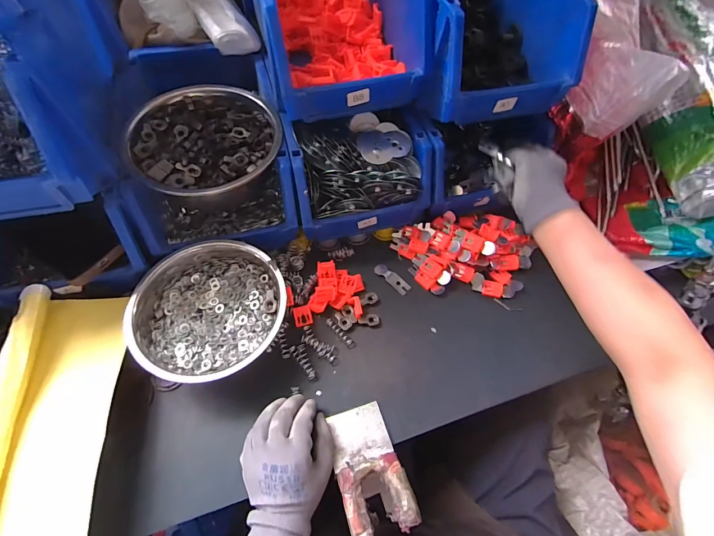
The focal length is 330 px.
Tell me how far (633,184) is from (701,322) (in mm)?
290

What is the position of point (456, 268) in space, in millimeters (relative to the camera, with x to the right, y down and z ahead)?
(160, 0, 540)

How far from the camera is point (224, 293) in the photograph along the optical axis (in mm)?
453

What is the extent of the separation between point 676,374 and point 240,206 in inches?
22.61

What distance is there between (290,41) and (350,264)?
0.38 m

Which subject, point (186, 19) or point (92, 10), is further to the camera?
point (186, 19)

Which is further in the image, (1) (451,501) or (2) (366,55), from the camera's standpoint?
(1) (451,501)

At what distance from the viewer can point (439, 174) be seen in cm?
50.1

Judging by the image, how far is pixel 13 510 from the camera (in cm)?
33.5

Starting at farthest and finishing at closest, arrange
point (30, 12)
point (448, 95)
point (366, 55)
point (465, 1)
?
point (465, 1)
point (366, 55)
point (448, 95)
point (30, 12)

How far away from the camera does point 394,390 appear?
460mm

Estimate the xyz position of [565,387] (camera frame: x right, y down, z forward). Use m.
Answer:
(0.381, 0.217, 0.615)

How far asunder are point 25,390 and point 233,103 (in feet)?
1.54

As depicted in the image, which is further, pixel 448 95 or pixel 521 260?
pixel 521 260

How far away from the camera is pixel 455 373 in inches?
19.01

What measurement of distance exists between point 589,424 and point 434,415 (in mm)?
389

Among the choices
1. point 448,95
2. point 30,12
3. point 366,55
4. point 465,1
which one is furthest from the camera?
point 465,1

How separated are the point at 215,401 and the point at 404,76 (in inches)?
19.76

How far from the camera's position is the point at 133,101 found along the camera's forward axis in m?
0.51

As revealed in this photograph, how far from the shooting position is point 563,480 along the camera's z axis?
637mm

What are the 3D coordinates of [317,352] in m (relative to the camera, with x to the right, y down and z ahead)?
(-0.055, 0.119, 0.467)

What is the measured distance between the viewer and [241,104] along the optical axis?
0.54m

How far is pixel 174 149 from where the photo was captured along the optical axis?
1.462 feet
